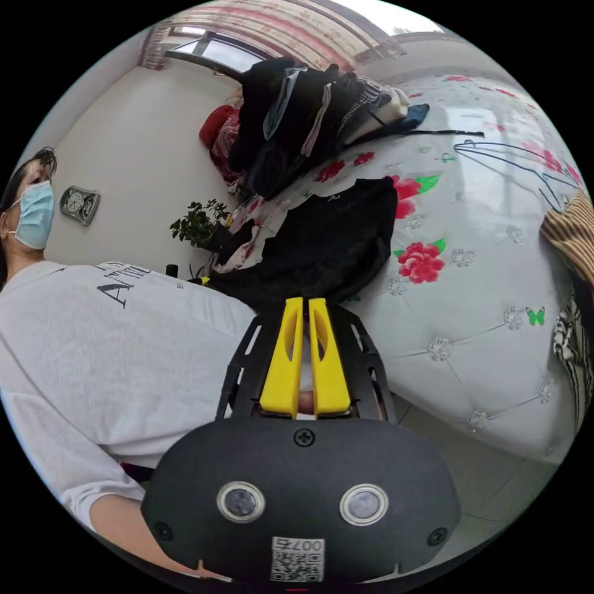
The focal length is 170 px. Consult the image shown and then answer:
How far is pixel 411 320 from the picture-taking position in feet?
0.74

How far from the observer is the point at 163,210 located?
1191 mm

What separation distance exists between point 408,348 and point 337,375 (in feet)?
0.69

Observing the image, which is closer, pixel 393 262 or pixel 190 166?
pixel 393 262

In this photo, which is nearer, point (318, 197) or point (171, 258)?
point (318, 197)

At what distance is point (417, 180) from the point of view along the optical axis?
0.920 ft

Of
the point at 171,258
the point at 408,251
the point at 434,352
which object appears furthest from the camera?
the point at 171,258

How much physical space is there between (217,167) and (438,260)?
199.6 cm

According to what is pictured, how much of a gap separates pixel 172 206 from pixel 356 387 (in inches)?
75.28

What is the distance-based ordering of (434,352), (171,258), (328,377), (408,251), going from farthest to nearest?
(171,258)
(408,251)
(434,352)
(328,377)

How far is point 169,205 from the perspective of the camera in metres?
1.22

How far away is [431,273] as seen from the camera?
22.4 cm

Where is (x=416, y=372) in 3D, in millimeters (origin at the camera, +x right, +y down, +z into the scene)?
(169, 97, 200)

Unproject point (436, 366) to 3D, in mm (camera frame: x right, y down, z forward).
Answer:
(188, 85, 179)

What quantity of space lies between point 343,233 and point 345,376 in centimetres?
39.0

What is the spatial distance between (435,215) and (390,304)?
0.645 ft

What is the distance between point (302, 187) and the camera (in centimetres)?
69.5

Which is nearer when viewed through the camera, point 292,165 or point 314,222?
point 314,222

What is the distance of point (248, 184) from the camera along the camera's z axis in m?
0.81

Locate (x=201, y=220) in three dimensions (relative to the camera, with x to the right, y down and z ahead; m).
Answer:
(-0.691, -0.600, 1.073)

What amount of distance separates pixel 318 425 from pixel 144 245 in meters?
1.88

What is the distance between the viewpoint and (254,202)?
1.20m

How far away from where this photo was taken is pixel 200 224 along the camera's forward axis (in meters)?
1.05
